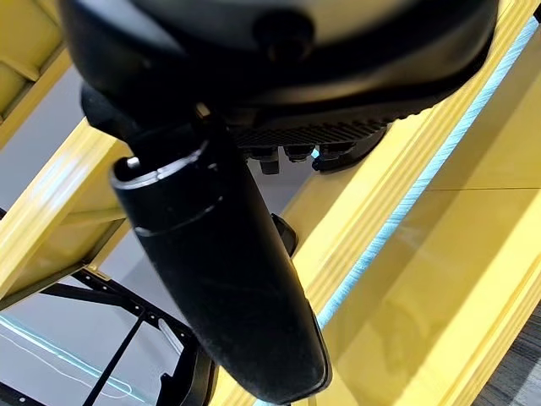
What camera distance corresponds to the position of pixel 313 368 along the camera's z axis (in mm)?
91

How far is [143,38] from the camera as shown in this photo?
71 millimetres

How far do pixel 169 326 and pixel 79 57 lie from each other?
90.5cm

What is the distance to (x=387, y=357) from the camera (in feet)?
1.953

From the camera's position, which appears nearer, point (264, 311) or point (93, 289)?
point (264, 311)

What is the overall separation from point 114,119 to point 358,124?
75 mm

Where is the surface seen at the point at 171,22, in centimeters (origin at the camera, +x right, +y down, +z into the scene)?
(-2.6, -5.1, 6.9)

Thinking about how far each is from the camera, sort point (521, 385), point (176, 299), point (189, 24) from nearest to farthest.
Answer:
1. point (189, 24)
2. point (176, 299)
3. point (521, 385)

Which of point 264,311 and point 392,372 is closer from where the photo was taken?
point 264,311

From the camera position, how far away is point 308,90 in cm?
7.3

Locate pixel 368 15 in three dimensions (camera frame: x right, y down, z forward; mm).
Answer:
(28, -54, 71)

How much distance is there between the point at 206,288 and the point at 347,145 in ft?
0.306

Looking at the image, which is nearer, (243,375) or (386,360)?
(243,375)

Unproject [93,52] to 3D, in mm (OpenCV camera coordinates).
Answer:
(-51, -45, 74)

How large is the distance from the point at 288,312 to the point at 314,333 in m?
0.018

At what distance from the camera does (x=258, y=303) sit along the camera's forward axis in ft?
0.264

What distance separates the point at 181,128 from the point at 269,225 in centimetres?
3.7

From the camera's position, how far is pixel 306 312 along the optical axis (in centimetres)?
8.9

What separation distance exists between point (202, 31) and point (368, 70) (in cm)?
5.1

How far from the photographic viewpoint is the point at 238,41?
0.215ft

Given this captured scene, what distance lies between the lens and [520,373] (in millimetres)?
529

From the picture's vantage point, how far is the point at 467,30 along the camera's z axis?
76 millimetres

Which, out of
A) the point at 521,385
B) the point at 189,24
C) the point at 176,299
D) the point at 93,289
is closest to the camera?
the point at 189,24
